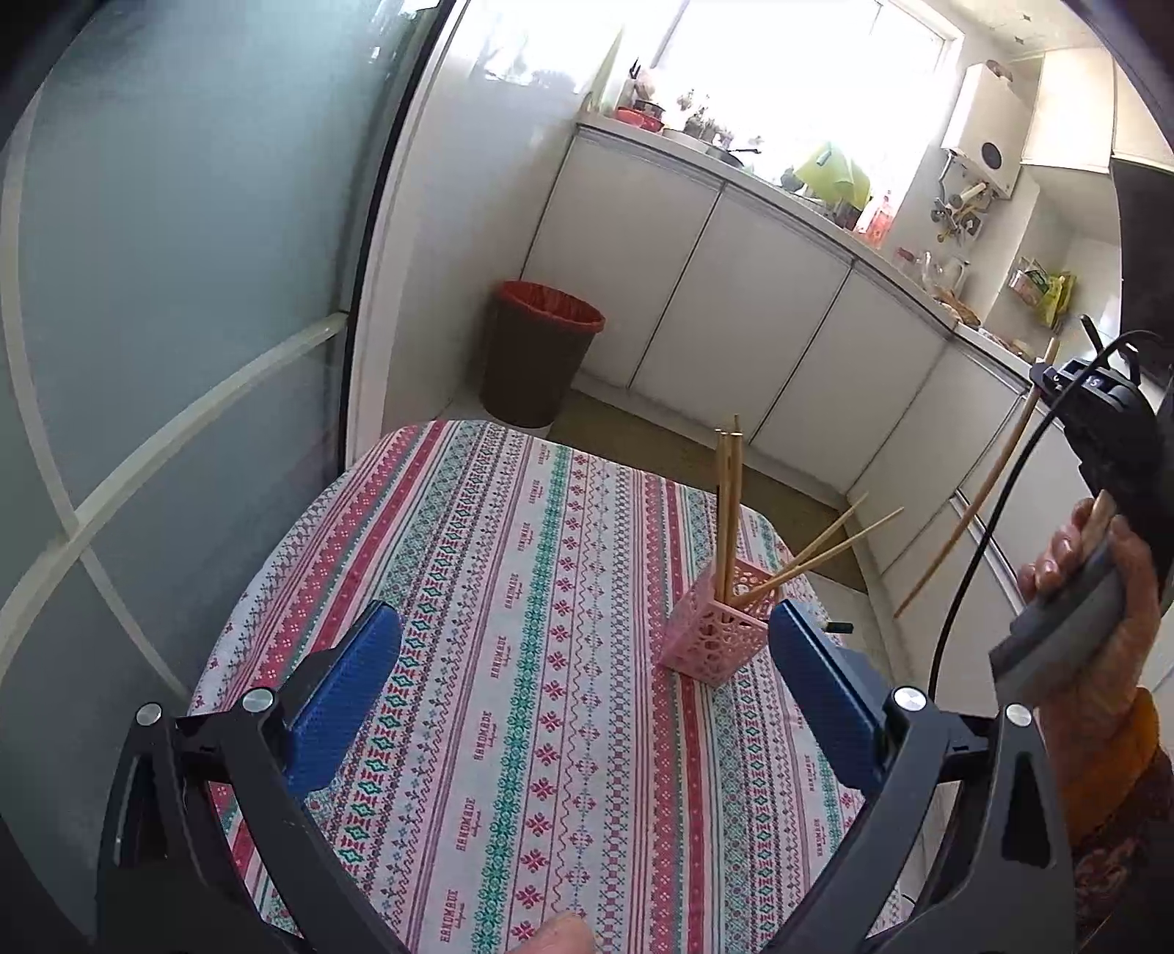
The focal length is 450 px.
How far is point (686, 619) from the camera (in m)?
0.38
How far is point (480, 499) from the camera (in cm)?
47.5
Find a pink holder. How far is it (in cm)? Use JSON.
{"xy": [711, 641], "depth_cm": 35.6}
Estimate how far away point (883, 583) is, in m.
1.01
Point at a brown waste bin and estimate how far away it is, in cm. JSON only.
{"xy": [540, 336], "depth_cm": 93.8}
